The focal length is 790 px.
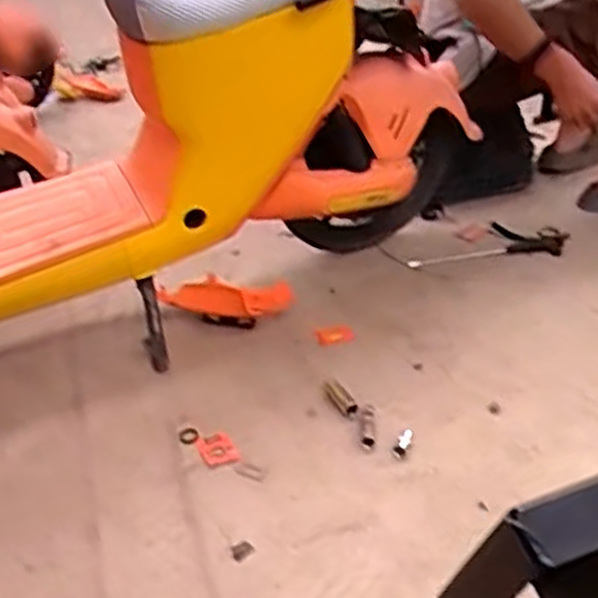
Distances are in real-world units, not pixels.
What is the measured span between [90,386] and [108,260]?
0.236 m

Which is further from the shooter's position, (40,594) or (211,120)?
(211,120)

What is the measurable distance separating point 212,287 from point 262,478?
0.532 m

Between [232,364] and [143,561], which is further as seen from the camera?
[232,364]

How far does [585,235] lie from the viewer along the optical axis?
6.012 feet

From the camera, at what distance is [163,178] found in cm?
139.0

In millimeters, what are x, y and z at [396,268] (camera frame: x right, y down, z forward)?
(214, -68, 1773)

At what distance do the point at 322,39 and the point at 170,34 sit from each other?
25.5 cm

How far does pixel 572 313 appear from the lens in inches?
61.28

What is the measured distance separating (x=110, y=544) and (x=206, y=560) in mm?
139

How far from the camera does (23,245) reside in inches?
53.59

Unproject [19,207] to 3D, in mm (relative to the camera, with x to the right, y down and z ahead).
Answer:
(-521, -171, 1433)

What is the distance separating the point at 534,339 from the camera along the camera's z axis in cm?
149.2

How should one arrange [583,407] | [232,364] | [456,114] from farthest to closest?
[456,114], [232,364], [583,407]

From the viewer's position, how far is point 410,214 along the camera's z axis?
1.900m

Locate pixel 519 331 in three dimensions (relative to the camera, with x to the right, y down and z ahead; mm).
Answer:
(409, 61, 1522)

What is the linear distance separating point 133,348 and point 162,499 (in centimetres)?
43.4

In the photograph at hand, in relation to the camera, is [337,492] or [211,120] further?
[211,120]

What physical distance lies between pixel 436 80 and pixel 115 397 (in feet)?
2.859

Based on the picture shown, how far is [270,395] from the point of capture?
1.363 meters

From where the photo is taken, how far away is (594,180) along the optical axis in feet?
6.514

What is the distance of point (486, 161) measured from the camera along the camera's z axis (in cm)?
207.9

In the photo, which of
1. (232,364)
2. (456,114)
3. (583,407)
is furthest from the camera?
(456,114)
